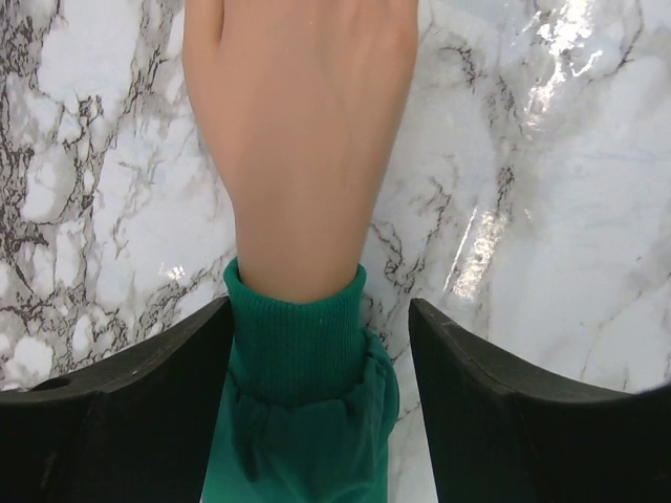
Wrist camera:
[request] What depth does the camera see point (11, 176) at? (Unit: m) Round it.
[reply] Roughly 0.19 m.
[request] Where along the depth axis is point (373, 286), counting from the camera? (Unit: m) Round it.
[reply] Roughly 0.19 m.
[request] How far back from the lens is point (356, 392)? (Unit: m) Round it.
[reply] Roughly 0.14 m.
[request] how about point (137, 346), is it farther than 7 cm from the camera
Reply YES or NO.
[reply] YES.
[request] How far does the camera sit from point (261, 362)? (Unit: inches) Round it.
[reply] Roughly 5 in.
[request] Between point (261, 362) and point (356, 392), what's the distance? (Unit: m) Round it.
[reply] Roughly 0.03 m.
